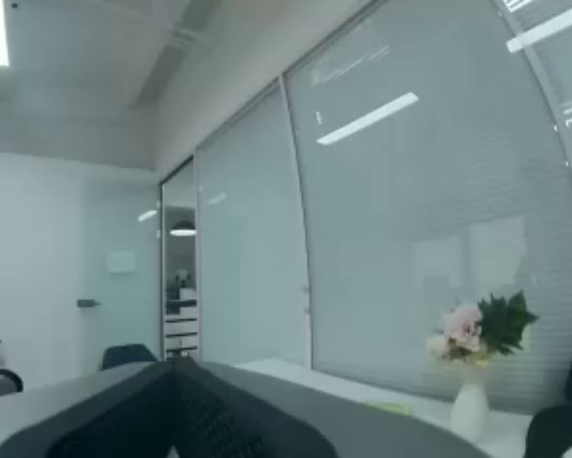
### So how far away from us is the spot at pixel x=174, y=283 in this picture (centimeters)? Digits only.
290.2

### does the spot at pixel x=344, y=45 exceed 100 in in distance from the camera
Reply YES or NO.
NO

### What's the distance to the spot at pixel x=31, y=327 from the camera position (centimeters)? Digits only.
187.2

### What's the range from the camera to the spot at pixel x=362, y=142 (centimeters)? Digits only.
128.6

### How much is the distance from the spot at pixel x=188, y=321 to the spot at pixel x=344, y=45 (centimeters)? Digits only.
280.6

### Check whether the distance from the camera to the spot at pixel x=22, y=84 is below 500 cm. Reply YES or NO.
YES

